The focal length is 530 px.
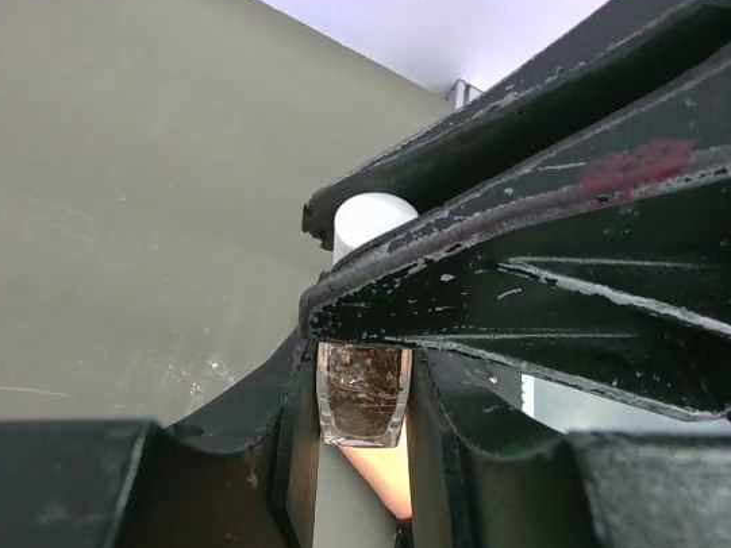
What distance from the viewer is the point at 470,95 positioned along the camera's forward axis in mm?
747

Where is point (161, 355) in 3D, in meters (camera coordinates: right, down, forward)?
(-0.156, 0.063, 0.403)

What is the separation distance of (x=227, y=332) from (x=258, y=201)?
0.141m

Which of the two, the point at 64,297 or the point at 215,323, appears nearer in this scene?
the point at 64,297

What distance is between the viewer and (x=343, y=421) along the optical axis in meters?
0.119

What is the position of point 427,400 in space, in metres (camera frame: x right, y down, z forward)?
(0.011, 0.022, 0.092)

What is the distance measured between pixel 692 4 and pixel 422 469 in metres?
0.081

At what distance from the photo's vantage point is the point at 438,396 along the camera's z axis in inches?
3.64

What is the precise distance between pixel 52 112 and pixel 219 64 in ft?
0.613

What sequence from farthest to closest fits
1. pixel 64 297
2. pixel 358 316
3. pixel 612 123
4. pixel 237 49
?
pixel 237 49, pixel 64 297, pixel 358 316, pixel 612 123

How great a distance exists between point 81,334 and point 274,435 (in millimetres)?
367

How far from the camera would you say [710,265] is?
83 mm

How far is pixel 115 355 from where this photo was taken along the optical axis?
0.389m

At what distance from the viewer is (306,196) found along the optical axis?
0.538 m

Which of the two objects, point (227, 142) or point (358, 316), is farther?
point (227, 142)

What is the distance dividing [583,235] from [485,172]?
23 mm

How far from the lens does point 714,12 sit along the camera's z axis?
7.1cm

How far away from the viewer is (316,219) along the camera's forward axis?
103 millimetres

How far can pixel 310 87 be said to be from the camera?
619 millimetres

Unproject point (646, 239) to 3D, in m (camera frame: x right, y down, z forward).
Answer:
(0.042, -0.005, 0.078)

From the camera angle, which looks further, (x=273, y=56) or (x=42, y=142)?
(x=273, y=56)

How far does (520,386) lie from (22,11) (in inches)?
24.07

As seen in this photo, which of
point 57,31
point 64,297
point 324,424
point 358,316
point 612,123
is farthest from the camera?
point 57,31
